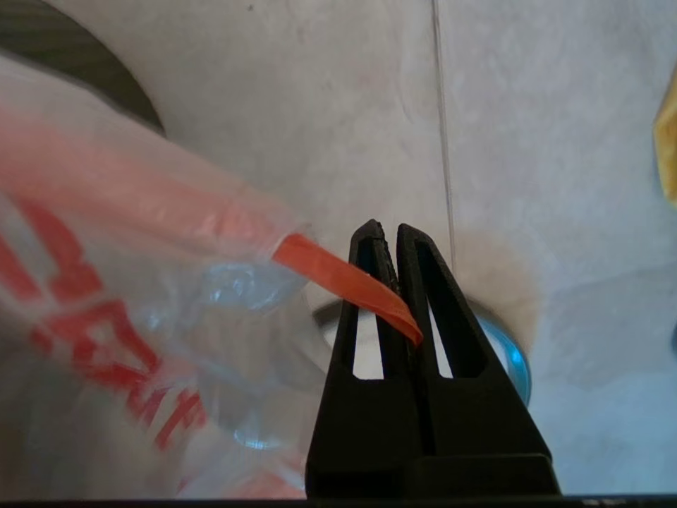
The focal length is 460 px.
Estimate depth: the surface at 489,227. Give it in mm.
336 mm.
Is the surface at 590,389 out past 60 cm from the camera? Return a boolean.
False
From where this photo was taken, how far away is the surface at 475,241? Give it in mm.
341 mm.
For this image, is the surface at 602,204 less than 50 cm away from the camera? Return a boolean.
True
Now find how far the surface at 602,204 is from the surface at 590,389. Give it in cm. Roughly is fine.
21 cm.
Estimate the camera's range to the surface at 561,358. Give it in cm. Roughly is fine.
42 cm.
